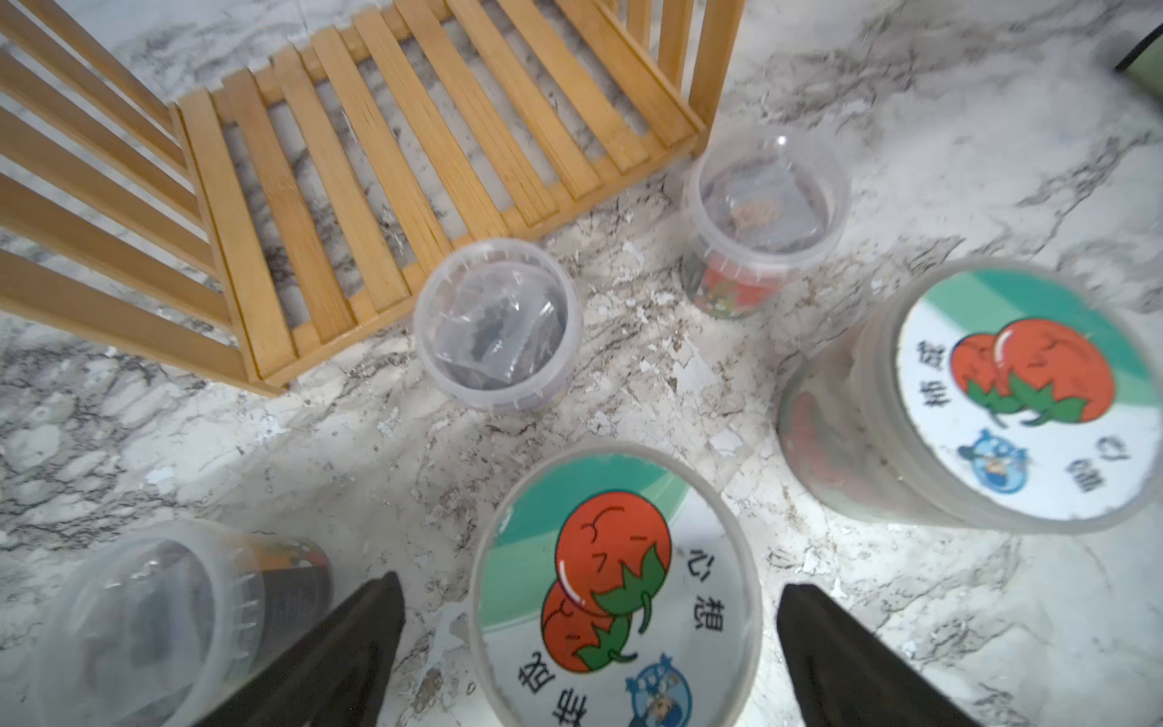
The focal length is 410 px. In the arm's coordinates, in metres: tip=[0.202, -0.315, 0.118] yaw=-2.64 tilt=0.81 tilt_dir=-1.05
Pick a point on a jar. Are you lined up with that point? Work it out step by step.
Jar: pixel (614, 586)
Spot straight below the gripper: (588, 593)
Offset right in the picture ≈ 0.007 m
Offset up in the picture ≈ 0.002 m
Picture right, in the arm's axes = (cos(yaw), sin(yaw)) = (cos(-2.64), sin(-2.64)) = (-0.877, -0.481)
Picture up, in the arm's axes = (-sin(yaw), cos(yaw)) = (0.481, -0.877)
Move = offset right · picture right + offset up · picture up = 0.007 · (-0.877, -0.481) + 0.002 · (0.481, -0.877) = (-0.005, -0.005) m
New position = tip + move = (0.202, -0.315) + (-0.005, -0.005) = (0.197, -0.320) m
Length of the move = √((-0.005)² + (-0.005)²) = 0.007 m
Lined up (within 0.02 m)? 0.007 < 0.02, so yes
